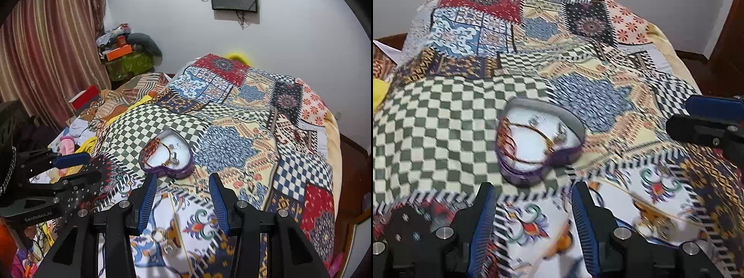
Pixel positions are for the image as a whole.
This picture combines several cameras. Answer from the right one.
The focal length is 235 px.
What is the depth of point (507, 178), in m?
0.24
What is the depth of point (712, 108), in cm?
14.8
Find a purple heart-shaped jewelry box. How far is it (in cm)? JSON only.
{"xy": [540, 142], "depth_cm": 25.2}
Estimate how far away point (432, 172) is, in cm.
22.5
